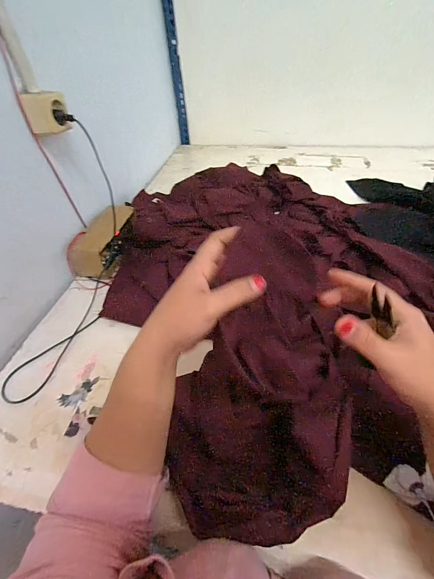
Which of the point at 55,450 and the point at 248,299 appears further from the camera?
the point at 55,450

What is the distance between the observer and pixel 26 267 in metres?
0.502

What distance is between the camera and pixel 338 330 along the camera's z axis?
216mm

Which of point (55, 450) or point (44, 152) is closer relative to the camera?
point (55, 450)

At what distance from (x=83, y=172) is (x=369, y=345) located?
648 mm

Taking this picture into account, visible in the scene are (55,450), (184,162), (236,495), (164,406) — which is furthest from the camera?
(184,162)

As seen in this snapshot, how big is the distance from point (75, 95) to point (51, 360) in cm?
55.2

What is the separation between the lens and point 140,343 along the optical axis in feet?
0.816

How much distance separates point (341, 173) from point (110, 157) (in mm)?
704

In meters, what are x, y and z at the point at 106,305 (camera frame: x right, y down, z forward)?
(-0.215, 0.032, 0.535)

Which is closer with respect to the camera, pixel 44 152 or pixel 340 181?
pixel 44 152

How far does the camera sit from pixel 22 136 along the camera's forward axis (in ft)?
1.511

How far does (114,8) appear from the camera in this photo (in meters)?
0.682

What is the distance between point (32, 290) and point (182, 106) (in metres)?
0.938

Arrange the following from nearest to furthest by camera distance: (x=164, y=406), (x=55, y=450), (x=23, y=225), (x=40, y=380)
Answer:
1. (x=164, y=406)
2. (x=55, y=450)
3. (x=40, y=380)
4. (x=23, y=225)

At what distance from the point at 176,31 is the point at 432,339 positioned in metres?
1.158

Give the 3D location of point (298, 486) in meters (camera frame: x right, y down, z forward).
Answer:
(0.090, 0.219, 0.304)

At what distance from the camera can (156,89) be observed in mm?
916

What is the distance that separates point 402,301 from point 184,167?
3.069ft

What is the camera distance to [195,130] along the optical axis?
1.122m

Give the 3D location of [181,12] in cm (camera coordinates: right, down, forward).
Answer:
(-11.3, -87.5, 86.5)

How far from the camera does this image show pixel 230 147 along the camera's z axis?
1091 millimetres

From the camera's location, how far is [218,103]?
1078mm
